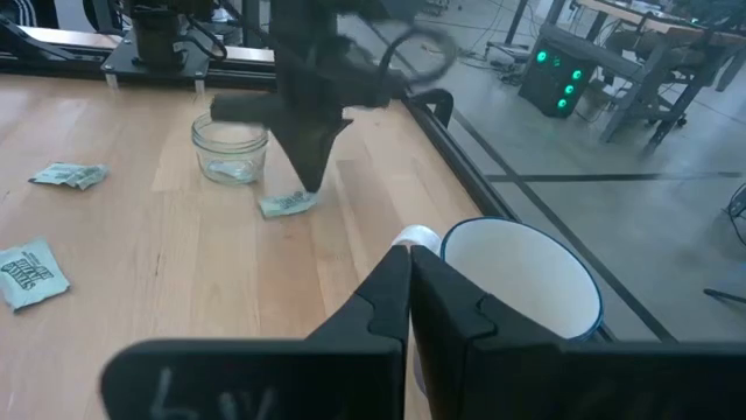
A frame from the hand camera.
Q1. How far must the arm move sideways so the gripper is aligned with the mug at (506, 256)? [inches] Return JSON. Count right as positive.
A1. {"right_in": 2.7}

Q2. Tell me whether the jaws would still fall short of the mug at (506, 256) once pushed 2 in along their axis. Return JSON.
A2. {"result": true}

